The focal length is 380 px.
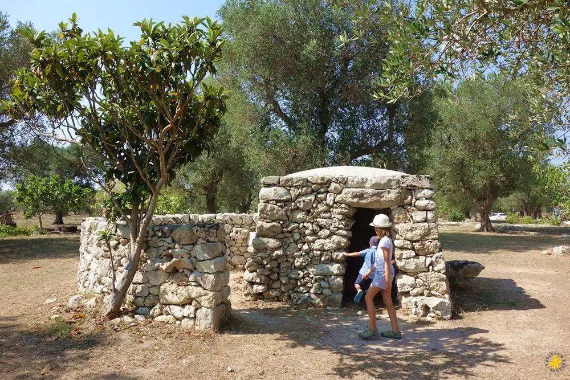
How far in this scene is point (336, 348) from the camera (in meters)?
5.27

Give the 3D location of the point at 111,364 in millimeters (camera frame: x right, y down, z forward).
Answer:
(-2096, 2113, 4602)

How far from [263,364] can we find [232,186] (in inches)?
620

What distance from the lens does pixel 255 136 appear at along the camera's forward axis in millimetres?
15812

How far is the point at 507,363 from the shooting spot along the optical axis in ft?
15.5

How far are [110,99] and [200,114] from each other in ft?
4.71

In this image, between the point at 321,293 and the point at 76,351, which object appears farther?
the point at 321,293

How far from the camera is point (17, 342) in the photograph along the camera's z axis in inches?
204

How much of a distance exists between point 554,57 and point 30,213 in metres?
22.9

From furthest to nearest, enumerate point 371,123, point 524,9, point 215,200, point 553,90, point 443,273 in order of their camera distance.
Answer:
point 215,200, point 371,123, point 443,273, point 553,90, point 524,9

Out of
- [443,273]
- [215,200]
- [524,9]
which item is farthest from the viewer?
[215,200]

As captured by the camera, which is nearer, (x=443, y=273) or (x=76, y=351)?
(x=76, y=351)

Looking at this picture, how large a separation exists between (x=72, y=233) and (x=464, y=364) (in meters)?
21.7

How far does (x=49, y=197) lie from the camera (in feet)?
61.2

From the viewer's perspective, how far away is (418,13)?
15.9 ft

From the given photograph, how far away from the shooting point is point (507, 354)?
5.01 m

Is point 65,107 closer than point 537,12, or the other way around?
point 537,12

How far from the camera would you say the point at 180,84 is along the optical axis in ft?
18.2

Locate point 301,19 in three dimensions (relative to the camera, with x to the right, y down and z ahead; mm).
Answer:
(633, -6645, 14859)

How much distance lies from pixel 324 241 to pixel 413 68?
3.65 metres

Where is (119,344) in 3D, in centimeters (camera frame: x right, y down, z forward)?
(-225, 210, 518)

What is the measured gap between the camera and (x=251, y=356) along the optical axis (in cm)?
494

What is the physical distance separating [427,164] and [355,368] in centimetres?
1485
